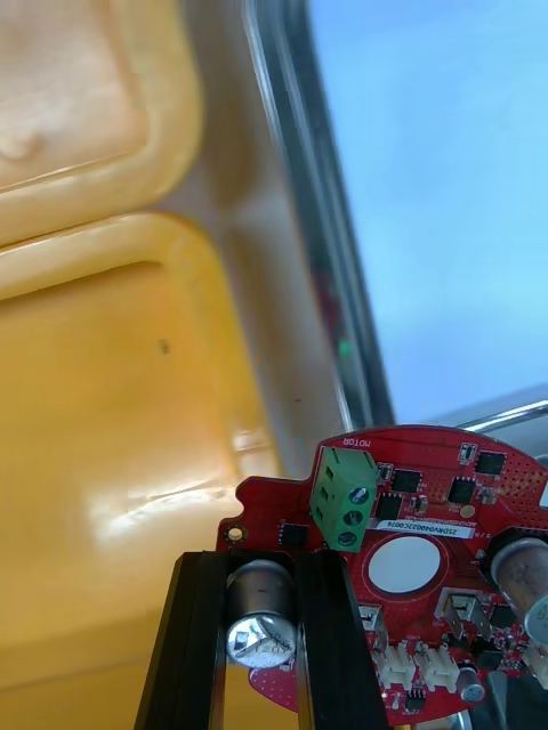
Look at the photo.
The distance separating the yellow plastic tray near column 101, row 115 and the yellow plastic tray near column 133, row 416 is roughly 14.2 centimetres.
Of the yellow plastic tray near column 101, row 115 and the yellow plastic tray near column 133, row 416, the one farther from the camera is the yellow plastic tray near column 133, row 416.
